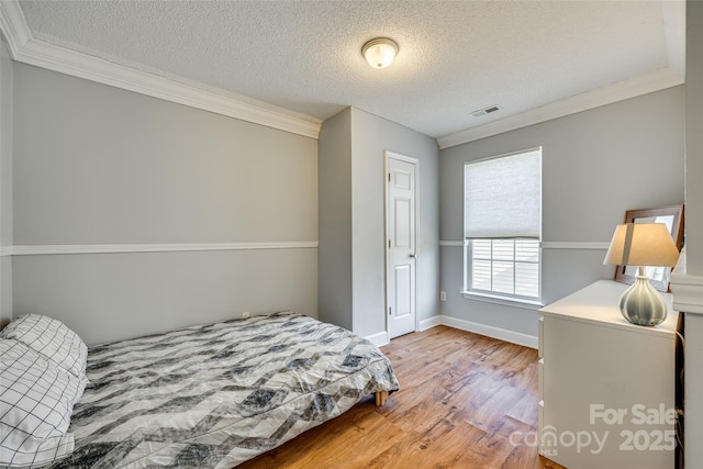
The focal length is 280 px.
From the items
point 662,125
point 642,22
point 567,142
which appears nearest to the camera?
point 642,22

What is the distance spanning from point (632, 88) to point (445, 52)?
1770 mm

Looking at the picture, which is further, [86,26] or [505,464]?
[86,26]

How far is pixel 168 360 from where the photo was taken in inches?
73.7

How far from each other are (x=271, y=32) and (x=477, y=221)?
293 centimetres

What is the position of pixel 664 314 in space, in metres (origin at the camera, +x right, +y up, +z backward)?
(1.41, -0.36, -1.28)

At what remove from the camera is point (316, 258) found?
11.1 ft

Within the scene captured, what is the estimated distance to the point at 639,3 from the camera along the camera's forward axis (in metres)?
1.64

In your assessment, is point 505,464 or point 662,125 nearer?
point 505,464

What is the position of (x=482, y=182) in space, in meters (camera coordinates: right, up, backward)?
(1.62, 0.64, -3.50)

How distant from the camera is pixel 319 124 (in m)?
3.35

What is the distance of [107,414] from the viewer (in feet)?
4.32

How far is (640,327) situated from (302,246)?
275 centimetres

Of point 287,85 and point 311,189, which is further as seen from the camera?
point 311,189

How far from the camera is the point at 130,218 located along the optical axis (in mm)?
2266

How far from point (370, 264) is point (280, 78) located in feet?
6.48

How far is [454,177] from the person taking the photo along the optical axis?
3797 mm

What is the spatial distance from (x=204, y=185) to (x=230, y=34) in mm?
1272

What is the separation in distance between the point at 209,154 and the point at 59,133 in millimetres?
983

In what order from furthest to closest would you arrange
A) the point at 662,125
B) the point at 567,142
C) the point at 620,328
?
the point at 567,142 > the point at 662,125 > the point at 620,328

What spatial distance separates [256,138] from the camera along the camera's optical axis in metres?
2.96

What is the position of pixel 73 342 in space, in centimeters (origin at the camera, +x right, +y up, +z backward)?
(-175, -68, -178)

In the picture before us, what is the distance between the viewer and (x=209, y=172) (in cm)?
266
